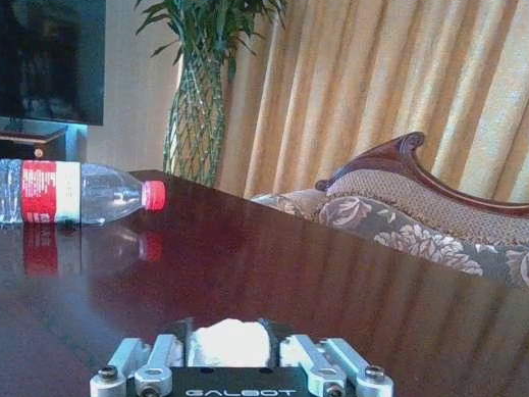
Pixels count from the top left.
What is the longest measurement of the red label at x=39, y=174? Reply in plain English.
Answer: The length of the red label at x=39, y=174 is about 6.0 centimetres.
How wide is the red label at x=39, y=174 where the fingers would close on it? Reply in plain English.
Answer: To fit around the red label at x=39, y=174, the fingers should spread 3.1 centimetres.
